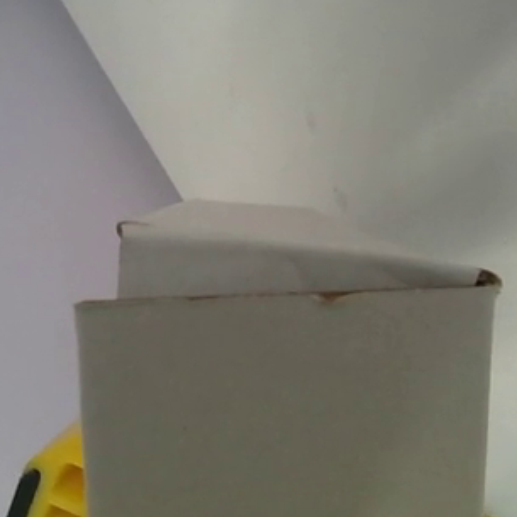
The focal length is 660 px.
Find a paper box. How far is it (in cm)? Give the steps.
Pixel: (283, 372)
Edge pixels: (85, 450), (483, 450)
Size in the image = 483 - 85 = 398 px
Physical size ≈ 3.9 cm
Depth = focal length · physical size / size in the image = 660 · 3.9 / 398 = 6.5 cm
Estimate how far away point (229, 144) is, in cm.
54.1
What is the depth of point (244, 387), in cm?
6.3
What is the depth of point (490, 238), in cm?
31.3
